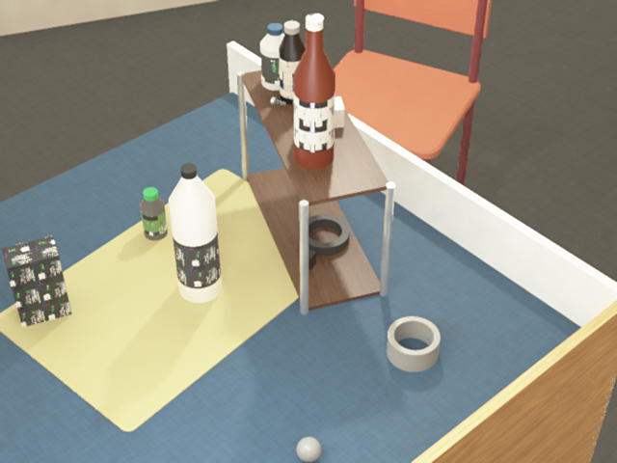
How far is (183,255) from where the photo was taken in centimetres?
199.0

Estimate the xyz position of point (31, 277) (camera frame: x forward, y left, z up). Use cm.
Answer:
(194.8, 52.7, -8.7)

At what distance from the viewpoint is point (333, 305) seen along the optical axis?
2.07 meters

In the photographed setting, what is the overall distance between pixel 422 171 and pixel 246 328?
1.687ft

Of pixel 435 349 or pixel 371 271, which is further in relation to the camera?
pixel 371 271

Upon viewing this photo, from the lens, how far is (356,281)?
6.913 ft

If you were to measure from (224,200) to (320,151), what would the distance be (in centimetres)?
45.6

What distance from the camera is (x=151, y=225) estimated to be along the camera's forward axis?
2181mm

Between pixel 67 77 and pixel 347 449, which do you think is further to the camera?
pixel 67 77

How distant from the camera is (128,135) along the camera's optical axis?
367.4 centimetres

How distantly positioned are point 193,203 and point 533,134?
2.06 metres

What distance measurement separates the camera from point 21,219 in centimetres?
226.8

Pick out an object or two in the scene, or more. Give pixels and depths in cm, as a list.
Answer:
- box (37, 281): 195.9 cm

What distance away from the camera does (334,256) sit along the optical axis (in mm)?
2164

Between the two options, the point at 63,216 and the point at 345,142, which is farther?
the point at 63,216

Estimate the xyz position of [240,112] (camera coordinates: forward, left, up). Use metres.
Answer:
(2.246, 0.149, 0.261)

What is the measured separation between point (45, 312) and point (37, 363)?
0.364 feet

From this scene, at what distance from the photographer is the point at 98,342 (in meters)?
1.99
